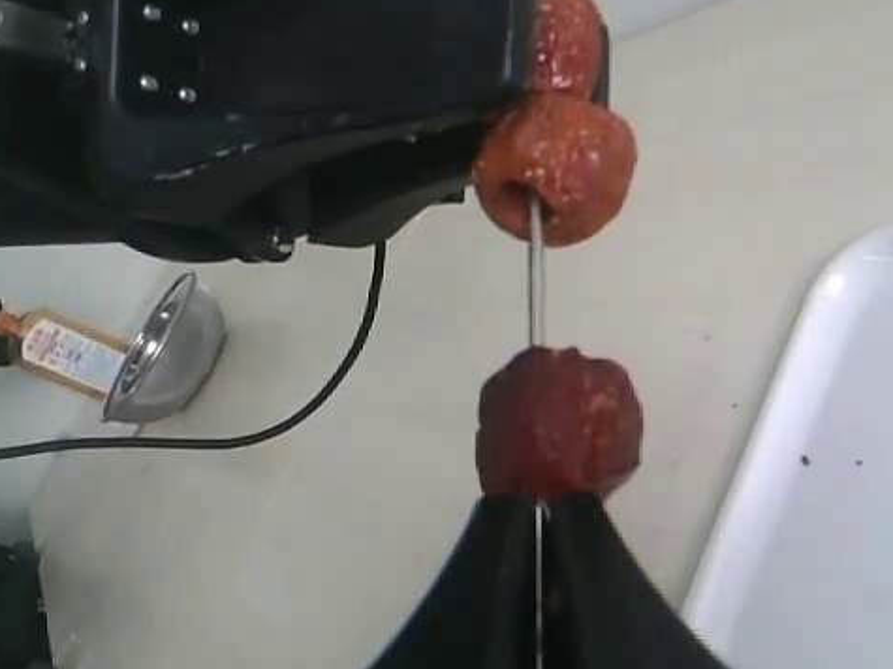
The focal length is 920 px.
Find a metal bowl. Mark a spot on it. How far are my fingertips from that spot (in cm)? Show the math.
Where the fingertips would meet: at (541, 565), depth ≈ 12.0 cm
Metal bowl: at (179, 342), depth ≈ 121.4 cm
Ahead = object depth − fingertip depth = 121.4 − 12.0 = 109.4 cm
Right of the fingertips ≈ -45.8 cm
Down from the fingertips ≈ 1.5 cm
Distance = √(ahead² + right² + down²) = √(109.4² + (-45.8)² + 1.5²) = 118.6 cm
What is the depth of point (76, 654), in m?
1.06
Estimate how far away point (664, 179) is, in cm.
52.9
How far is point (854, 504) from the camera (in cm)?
31.5
